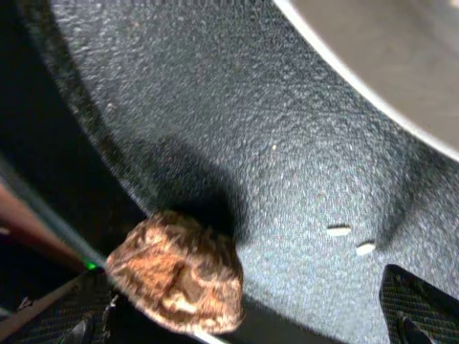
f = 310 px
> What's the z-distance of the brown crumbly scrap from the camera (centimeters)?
Somewhere near 9.8 centimeters.
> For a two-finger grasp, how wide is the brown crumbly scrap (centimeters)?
Somewhere near 4.2 centimeters.
